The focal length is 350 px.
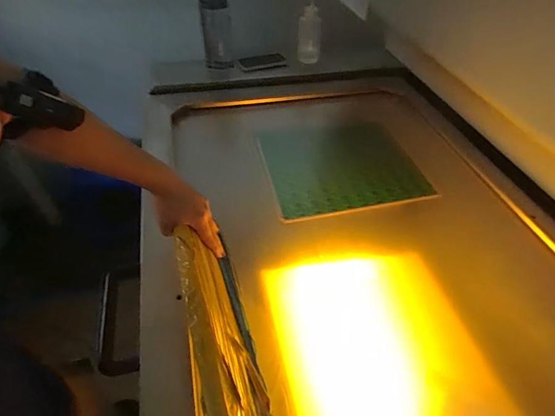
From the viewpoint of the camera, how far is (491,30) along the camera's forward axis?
0.975m

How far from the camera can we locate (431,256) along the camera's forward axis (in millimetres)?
934

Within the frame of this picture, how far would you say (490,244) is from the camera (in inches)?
33.05

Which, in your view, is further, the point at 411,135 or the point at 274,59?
the point at 274,59

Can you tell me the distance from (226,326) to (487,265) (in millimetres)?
692

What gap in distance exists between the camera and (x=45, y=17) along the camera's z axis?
1319 millimetres

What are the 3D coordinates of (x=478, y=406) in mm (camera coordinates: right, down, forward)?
(426, 420, 696)

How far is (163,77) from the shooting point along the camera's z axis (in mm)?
1352

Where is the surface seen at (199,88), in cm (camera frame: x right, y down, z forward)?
(-24.4, -37.9, 112.4)

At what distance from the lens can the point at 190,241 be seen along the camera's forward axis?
0.591 metres

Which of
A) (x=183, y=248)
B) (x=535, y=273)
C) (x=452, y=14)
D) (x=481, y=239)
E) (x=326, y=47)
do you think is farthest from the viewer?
(x=326, y=47)

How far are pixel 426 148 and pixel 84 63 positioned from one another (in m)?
1.284

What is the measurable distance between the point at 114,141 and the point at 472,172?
841 millimetres

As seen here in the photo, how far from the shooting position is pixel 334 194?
0.830 m

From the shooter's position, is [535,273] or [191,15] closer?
[535,273]

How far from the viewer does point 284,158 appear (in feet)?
3.136

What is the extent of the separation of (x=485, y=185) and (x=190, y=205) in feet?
2.402

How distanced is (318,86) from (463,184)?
558 mm

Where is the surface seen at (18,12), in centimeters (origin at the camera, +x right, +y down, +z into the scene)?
(-90.1, -68.6, 130.4)

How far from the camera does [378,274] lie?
0.969m

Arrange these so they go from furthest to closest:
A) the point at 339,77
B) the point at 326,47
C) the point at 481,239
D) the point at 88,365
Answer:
1. the point at 326,47
2. the point at 339,77
3. the point at 481,239
4. the point at 88,365

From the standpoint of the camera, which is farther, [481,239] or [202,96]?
[202,96]

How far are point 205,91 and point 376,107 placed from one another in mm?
561
